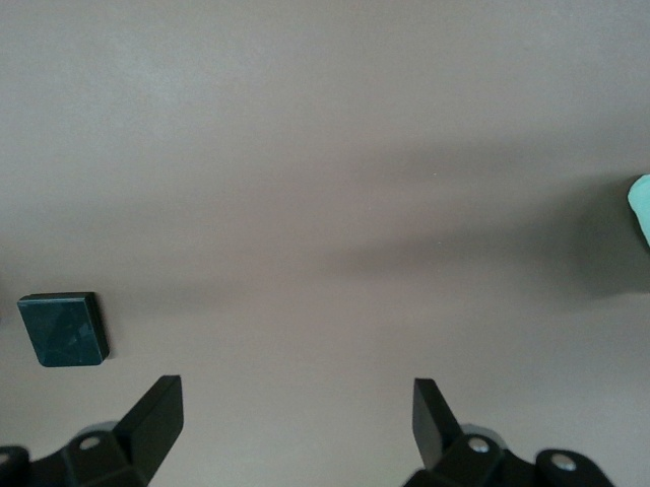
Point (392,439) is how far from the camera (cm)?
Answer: 48.1
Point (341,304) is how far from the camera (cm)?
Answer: 41.9
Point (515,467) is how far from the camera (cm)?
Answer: 10.2
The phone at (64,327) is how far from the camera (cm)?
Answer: 41.5
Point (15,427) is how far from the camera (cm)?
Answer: 48.1
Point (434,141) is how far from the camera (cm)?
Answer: 36.1
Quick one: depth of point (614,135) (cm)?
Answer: 35.7
